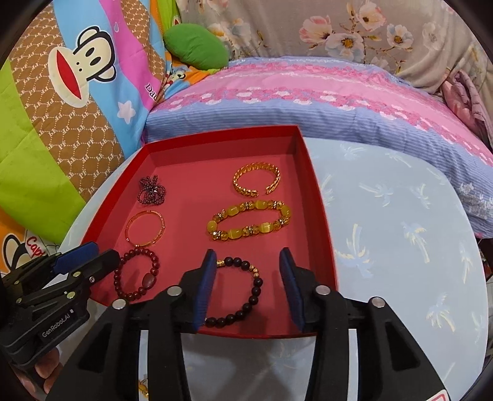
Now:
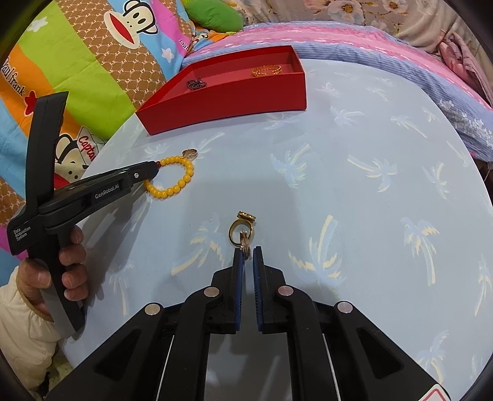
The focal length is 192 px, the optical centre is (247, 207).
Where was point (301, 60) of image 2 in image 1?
[307, 144]
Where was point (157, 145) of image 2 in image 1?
hidden
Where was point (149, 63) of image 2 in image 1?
[99, 130]
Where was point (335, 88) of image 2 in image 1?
[367, 243]
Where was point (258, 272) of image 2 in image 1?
on the gripper
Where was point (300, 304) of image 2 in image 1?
on the gripper
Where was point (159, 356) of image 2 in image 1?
on the gripper
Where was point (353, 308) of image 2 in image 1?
on the gripper
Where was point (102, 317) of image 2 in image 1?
out of view
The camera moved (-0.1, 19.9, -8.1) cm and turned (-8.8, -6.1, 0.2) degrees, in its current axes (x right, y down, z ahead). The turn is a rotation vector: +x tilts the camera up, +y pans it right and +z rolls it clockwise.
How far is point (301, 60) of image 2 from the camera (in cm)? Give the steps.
Match in image 1: (307, 144)
Lens distortion: too large to triangulate
Depth by eye ≈ 33.5 cm
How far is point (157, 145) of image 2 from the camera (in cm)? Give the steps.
Match in image 1: hidden, so can't triangulate
Depth by eye ≈ 24.1 cm
